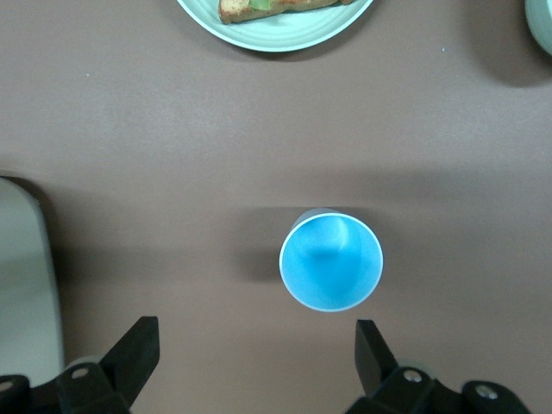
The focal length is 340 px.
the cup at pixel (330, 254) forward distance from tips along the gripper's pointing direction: 0.17 m
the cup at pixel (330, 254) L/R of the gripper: right
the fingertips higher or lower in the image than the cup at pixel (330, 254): lower
